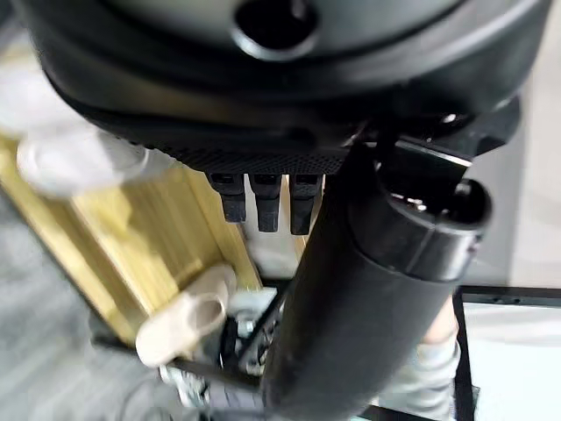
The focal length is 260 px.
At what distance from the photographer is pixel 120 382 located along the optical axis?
717 millimetres

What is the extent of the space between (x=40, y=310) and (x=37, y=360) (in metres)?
0.105

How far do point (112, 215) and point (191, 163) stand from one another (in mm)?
456

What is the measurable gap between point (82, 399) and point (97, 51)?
2.906 ft

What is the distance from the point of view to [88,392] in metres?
0.649

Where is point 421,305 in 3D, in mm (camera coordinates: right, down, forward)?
(33, 22, 68)

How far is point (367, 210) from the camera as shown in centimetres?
6.2

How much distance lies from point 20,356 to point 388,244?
801mm

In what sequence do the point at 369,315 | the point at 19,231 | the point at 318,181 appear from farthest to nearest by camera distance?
the point at 19,231
the point at 318,181
the point at 369,315

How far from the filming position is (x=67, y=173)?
0.380m

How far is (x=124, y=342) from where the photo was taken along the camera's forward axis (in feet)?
2.044

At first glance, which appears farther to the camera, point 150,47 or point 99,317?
point 99,317

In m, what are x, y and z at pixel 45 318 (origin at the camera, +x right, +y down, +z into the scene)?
(-0.539, 0.213, 0.577)

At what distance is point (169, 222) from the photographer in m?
0.556

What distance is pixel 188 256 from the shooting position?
0.595 meters

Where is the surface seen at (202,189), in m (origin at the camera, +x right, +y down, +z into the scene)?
(-0.212, -0.073, 0.623)

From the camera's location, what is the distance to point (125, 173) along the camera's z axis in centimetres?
44.4

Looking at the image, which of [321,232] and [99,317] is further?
[99,317]

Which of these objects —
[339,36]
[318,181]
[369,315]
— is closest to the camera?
[339,36]

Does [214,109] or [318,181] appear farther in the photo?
[318,181]

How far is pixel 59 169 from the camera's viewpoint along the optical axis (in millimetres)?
373

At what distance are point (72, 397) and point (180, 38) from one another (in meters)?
0.882
